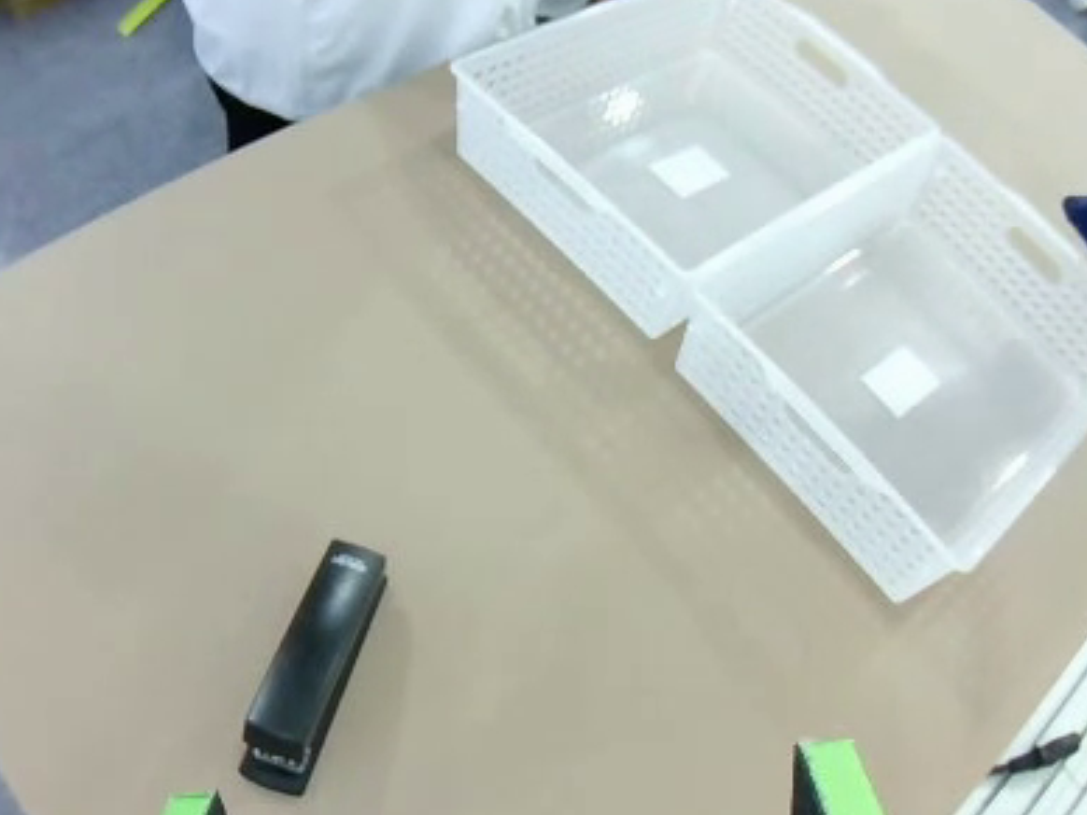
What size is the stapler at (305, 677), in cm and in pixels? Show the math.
Physical span: about 12.2 cm
Endpoints: (263, 786), (358, 544)
Span in pixels = sqrt((358 - 263)^2 + (786 - 544)^2) = 260 px
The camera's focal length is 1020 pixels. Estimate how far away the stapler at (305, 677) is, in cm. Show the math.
Distance from the camera = focal length * physical span / span in pixels = 1020 * 12.2 / 260 = 47.9 cm
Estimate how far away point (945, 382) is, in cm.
60.9
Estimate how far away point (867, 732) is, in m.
0.498
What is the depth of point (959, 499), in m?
0.568
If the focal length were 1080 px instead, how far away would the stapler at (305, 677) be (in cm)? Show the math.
Distance from the camera = focal length * physical span / span in pixels = 1080 * 12.2 / 260 = 50.7 cm
